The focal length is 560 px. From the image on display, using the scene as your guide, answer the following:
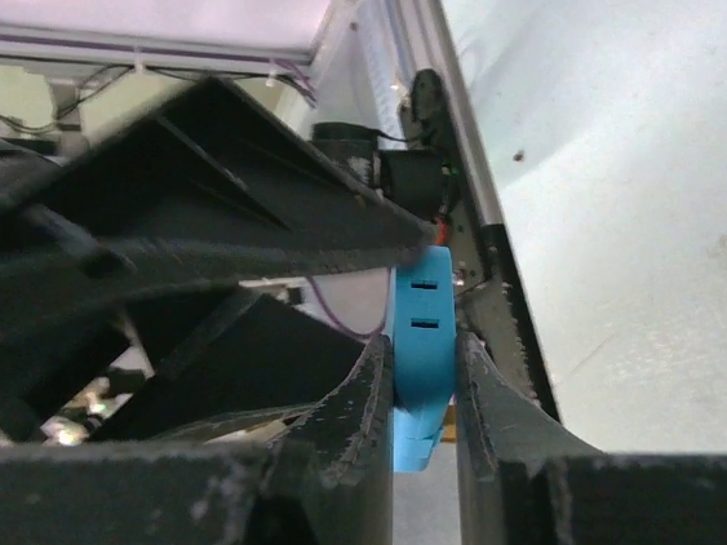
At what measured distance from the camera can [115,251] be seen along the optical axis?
13.2 cm

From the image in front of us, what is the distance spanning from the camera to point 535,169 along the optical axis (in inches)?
15.41

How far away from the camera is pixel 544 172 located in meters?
0.384

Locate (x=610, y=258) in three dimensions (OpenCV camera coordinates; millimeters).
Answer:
(156, -9, 337)

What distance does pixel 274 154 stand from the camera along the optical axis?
0.162 metres

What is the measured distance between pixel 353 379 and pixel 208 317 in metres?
0.130

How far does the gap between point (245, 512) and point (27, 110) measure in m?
0.856

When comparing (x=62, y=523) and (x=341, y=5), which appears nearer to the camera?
(x=62, y=523)

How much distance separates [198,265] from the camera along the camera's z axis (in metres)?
0.139

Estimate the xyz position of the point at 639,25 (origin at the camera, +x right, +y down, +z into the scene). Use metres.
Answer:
(0.157, -0.142, 0.300)

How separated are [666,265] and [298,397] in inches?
8.72

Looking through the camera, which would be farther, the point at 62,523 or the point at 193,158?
the point at 193,158

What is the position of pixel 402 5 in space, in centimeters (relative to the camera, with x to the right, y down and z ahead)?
(3.8, -25.8, 53.7)

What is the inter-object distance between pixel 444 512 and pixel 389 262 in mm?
484

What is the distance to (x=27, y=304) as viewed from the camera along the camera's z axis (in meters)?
0.130

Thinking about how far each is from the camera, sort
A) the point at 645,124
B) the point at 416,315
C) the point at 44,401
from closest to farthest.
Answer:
the point at 416,315 → the point at 44,401 → the point at 645,124

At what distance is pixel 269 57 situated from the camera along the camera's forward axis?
76.4 centimetres

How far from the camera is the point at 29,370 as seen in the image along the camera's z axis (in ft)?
0.574

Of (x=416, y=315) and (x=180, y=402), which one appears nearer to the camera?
(x=416, y=315)

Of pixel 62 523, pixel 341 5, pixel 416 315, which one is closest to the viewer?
pixel 62 523

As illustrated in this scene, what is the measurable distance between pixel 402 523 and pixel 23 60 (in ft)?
2.264

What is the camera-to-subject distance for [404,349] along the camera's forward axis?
13.8 centimetres

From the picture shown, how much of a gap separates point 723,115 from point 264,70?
2.036 feet
